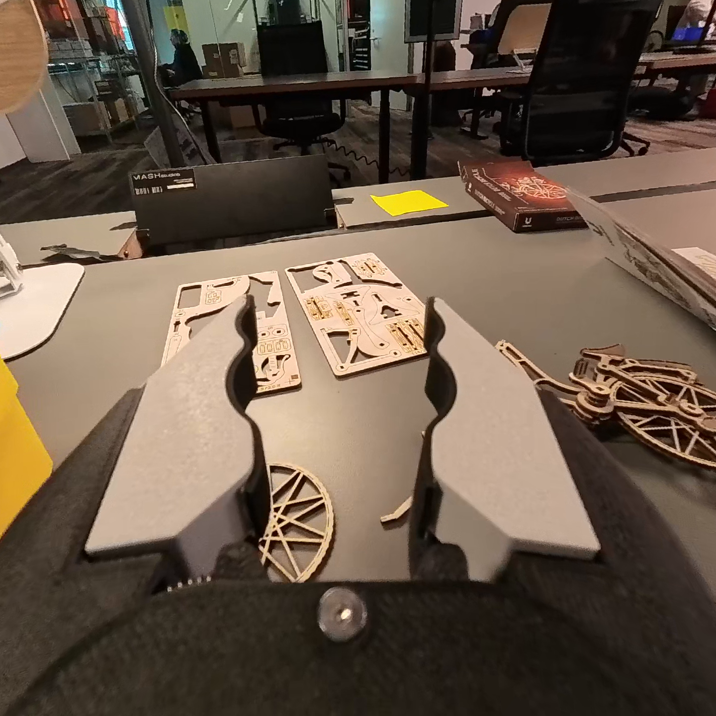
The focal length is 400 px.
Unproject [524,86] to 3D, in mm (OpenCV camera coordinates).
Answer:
(822, -1341, 1940)

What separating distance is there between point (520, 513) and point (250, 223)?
0.516m

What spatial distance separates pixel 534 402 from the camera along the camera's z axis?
90mm

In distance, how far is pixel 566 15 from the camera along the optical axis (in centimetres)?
158.2

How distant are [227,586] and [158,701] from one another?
0.041 feet

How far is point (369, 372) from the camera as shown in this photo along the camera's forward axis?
261mm

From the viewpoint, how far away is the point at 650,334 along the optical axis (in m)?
0.280

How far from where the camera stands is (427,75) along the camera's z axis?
1805 millimetres

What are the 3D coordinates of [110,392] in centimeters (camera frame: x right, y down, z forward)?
(-15.9, 2.1, 25.3)

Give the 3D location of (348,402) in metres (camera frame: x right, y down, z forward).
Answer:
(-0.006, 0.026, 0.240)

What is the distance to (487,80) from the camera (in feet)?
6.293

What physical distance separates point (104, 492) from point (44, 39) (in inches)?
13.59

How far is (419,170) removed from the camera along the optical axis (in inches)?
89.32

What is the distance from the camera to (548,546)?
2.52 inches

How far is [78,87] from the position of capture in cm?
452.0

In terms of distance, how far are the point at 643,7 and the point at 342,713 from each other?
239.8 cm

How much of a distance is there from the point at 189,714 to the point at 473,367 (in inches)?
3.20
